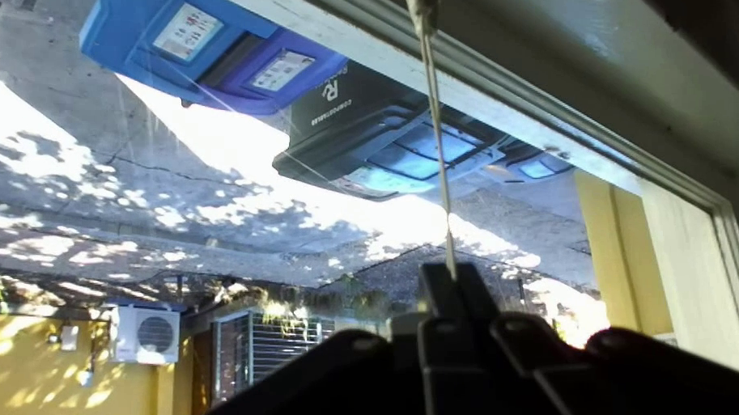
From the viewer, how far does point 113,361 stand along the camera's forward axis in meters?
6.842

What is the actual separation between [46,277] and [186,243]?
1.958 m

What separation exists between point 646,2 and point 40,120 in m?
3.732

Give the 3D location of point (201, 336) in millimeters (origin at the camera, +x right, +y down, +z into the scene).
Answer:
(-2176, 1675, 7534)

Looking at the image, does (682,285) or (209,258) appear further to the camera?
(209,258)

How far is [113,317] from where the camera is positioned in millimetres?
6956

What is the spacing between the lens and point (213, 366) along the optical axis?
728.6cm

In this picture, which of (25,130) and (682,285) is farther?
(25,130)

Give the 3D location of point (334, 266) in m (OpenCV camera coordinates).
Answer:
(-0.380, 0.641, 6.387)

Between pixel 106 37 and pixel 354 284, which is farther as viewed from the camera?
pixel 354 284

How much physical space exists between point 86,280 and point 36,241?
1.287 metres

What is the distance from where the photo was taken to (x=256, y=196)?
14.895ft

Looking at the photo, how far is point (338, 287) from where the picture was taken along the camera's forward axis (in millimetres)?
7248

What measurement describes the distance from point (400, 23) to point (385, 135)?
1735 mm

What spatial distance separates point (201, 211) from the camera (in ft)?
15.739

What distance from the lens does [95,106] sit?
3385mm

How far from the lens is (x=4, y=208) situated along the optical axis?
14.892ft

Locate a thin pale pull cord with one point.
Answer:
(438, 131)
